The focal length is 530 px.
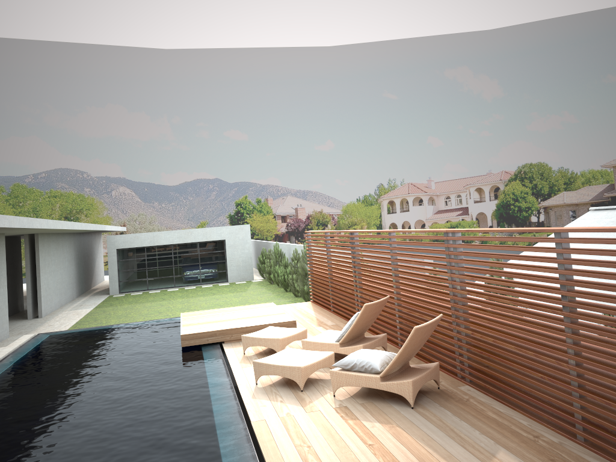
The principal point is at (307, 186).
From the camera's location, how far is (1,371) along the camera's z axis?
8.46 m

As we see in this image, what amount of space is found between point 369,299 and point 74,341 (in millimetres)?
5930

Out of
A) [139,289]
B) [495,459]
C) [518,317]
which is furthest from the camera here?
[139,289]

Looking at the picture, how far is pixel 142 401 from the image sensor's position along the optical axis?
6.33 metres

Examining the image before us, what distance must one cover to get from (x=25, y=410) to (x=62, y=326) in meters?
10.9

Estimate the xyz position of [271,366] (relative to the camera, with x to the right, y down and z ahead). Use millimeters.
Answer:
(-449, 2181, 6455)

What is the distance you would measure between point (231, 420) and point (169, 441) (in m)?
0.68

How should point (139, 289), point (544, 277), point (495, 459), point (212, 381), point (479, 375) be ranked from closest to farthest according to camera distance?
point (495, 459), point (544, 277), point (479, 375), point (212, 381), point (139, 289)

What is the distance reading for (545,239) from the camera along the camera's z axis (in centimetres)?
451

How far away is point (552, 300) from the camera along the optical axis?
4473 mm

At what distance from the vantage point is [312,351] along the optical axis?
6904 millimetres

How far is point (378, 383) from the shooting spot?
558 cm

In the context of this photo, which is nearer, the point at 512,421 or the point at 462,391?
the point at 512,421

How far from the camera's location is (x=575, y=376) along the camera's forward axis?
4.31 meters

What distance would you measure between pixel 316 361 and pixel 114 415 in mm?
2359

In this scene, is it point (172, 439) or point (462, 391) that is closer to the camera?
point (172, 439)

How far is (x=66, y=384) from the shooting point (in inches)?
290

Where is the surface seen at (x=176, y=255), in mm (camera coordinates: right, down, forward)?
(-6399, 3388, 25881)

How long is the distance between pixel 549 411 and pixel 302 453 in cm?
221

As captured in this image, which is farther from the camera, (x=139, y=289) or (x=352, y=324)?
(x=139, y=289)

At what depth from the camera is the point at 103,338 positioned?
10.6m

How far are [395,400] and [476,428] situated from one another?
1073 millimetres

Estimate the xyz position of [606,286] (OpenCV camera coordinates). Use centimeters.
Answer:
(220, 73, 392)
